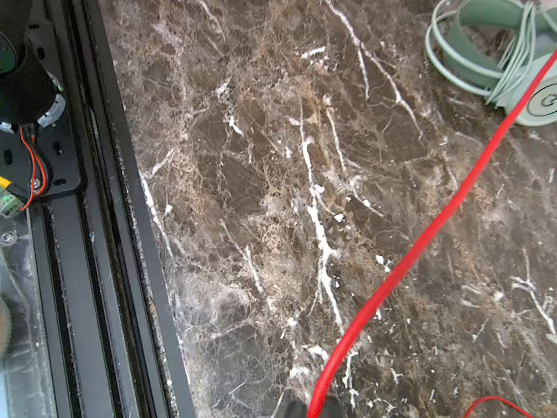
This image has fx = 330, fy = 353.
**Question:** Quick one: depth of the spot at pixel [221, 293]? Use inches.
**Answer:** approx. 12.6 inches

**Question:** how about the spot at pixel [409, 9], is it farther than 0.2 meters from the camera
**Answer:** yes

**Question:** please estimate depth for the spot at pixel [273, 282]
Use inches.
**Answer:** approx. 12.9 inches

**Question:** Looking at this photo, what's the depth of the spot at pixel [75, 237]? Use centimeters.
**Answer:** approx. 32.5 centimeters

